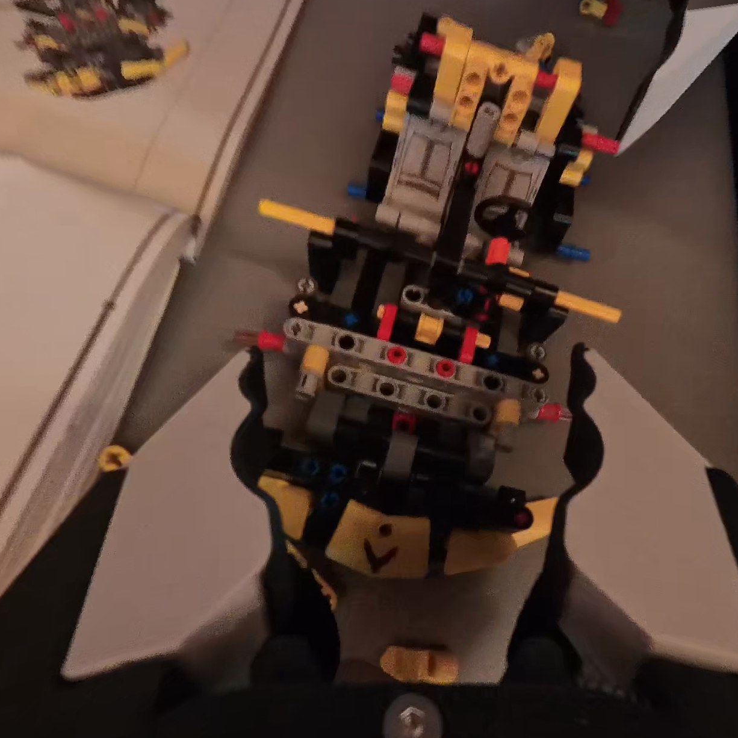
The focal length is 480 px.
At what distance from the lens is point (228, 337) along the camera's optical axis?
18.1 centimetres

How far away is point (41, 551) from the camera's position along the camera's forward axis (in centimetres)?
7.7

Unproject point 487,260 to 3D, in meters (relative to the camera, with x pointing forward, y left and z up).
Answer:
(0.167, -0.043, 0.038)

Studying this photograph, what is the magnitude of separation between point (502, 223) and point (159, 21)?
0.192 m

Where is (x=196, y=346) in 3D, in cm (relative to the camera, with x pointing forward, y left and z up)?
(17.8, 5.8, 0.7)

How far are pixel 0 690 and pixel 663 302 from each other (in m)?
0.240

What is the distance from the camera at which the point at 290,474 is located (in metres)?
0.141

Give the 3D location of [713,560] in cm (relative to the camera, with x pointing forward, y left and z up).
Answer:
(6.5, -5.1, -2.8)

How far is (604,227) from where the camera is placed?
0.223 m

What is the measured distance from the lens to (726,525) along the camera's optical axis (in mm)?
70

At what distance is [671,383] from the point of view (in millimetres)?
190

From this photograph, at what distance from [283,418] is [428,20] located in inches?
6.71

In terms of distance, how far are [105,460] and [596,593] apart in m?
0.145

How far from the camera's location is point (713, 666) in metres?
0.053

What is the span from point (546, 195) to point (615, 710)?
0.623ft

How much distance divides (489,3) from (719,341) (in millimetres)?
235

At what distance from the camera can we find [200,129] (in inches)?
8.47

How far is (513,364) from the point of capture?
0.157 m
